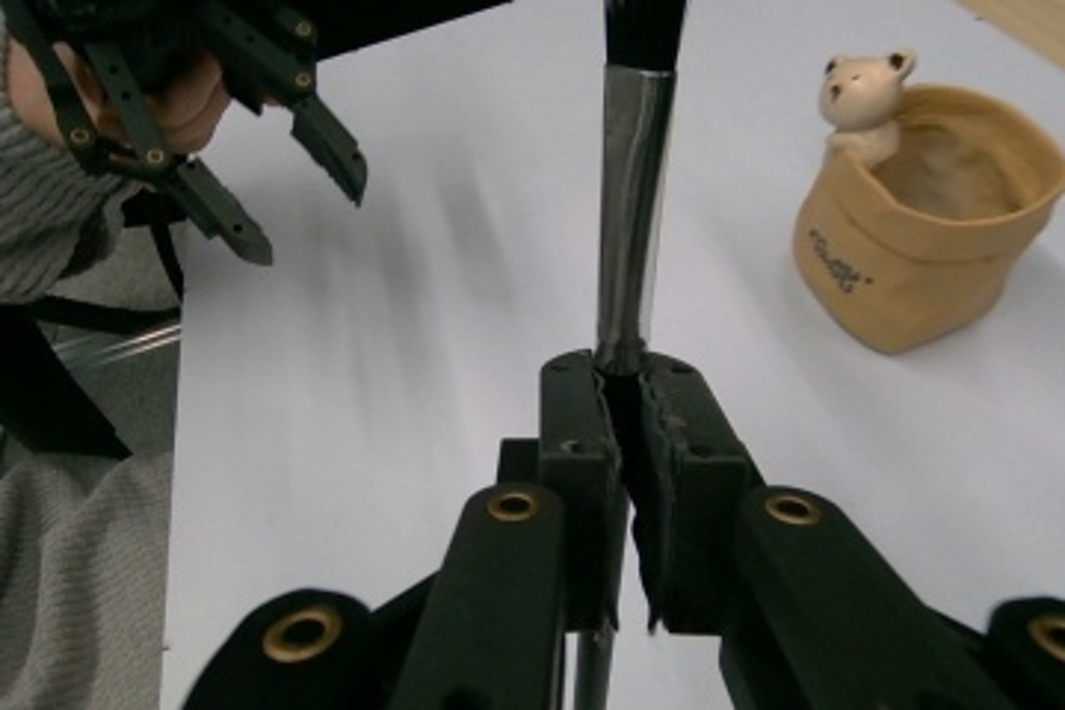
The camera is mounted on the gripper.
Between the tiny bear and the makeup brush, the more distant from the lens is the tiny bear.
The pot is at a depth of 21 cm.
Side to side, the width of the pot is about 8 cm.
